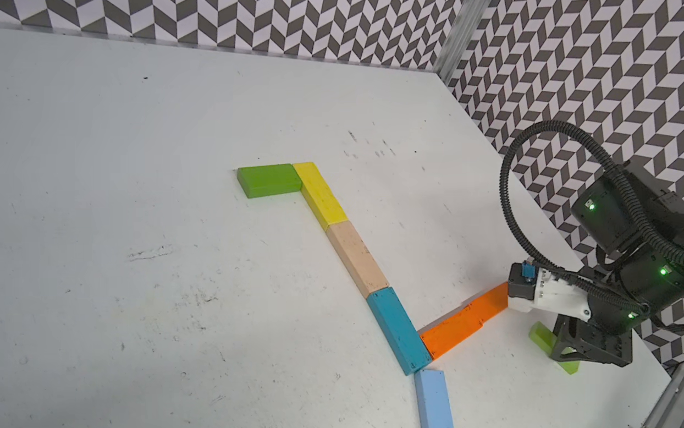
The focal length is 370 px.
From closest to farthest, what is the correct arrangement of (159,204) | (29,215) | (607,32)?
(29,215) → (159,204) → (607,32)

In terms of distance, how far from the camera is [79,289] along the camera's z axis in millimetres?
319

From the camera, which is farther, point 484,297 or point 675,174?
point 675,174

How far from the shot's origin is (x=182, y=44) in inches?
22.63

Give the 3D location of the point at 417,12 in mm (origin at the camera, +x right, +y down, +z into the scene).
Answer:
(151, -347, 745)

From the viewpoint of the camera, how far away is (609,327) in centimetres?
32.7

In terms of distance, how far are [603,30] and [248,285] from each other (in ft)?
2.186

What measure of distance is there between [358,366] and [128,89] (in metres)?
0.385

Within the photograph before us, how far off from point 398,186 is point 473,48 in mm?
437

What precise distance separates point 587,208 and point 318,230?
0.284m

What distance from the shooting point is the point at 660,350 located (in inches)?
21.17

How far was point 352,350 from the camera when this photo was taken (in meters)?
0.353

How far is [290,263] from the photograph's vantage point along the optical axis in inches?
15.59

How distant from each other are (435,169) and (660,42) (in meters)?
0.375

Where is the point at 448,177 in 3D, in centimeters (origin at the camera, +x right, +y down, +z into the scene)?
(18.2, -5.5, 61.1)

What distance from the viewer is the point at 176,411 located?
27.9 cm

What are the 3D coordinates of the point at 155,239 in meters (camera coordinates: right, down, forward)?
(-0.165, 0.026, 0.368)

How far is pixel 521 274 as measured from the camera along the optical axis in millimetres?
382

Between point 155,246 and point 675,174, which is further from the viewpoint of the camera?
point 675,174

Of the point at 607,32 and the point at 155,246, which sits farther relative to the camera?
the point at 607,32

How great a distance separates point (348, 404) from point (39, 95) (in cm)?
41.0

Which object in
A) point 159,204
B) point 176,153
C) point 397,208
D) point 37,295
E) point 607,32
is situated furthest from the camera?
point 607,32

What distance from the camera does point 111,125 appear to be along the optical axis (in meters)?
0.440
